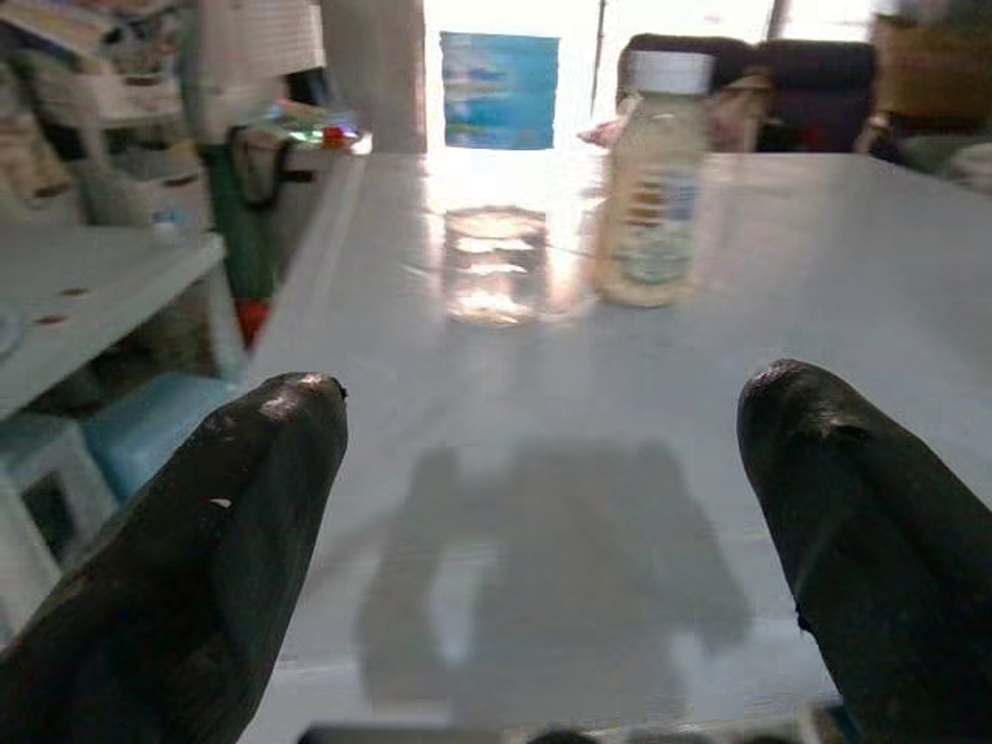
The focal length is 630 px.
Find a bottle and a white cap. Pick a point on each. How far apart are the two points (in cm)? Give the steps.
Bottle: pixel (659, 151), depth ≈ 33.4 cm
White cap: pixel (679, 73), depth ≈ 32.5 cm
Difference in the image plane ≈ 3.8 cm
Depth difference = 33.4 - 32.5 = 0.9 cm
Total distance = √(difference in the image plane² + depth difference²) = √(3.8² + 0.9²) = 3.9 cm
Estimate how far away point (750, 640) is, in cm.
18.8
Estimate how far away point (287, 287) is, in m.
0.41
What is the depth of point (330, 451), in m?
0.10
